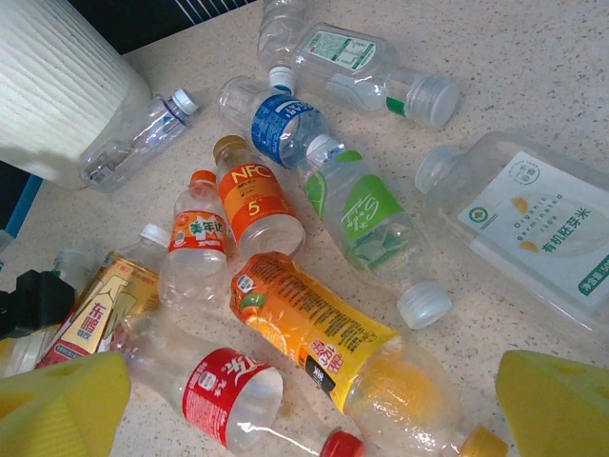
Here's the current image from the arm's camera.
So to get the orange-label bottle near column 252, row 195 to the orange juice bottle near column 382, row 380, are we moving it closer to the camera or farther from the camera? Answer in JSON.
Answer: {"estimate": "closer"}
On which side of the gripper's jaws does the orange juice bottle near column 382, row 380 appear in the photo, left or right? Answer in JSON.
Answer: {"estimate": "right"}
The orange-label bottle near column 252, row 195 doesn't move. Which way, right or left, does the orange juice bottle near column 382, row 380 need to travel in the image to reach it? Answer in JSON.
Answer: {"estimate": "left"}
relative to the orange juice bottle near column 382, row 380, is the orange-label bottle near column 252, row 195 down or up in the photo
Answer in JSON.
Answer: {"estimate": "up"}
